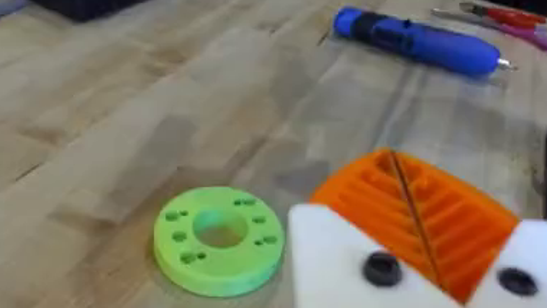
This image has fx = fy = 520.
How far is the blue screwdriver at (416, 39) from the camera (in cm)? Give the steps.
True span ≈ 20.9 cm
Edge pixels: (334, 15), (500, 65)
Span in the image = sqrt((500 - 334)^2 + (65 - 15)^2) = 173 px
Distance from the camera = focal length * true span / span in the image = 520 * 20.9 / 173 = 62.8 cm
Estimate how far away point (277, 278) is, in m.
0.354
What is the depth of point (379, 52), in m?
0.669
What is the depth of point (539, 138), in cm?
55.0
